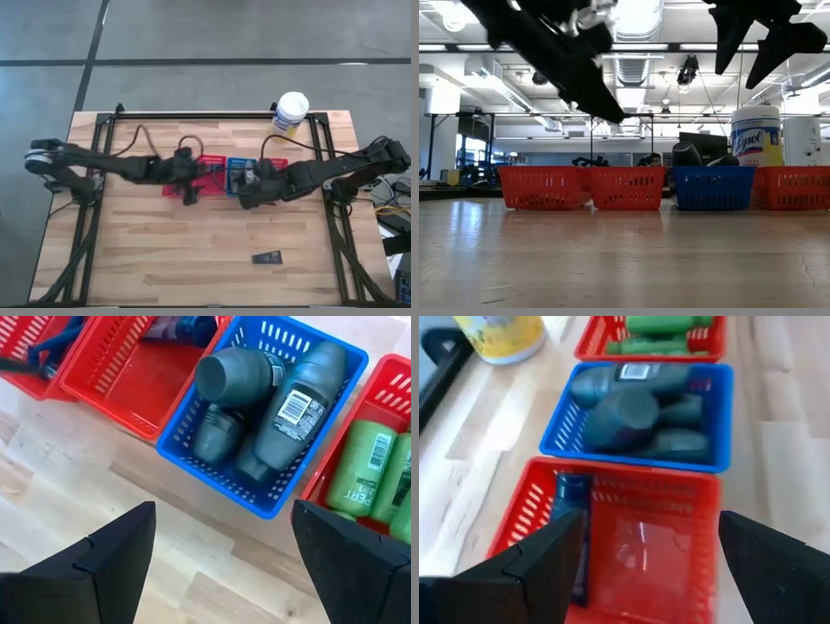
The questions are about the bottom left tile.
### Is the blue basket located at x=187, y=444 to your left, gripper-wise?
yes

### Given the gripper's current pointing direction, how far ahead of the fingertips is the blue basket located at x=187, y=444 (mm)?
156 mm

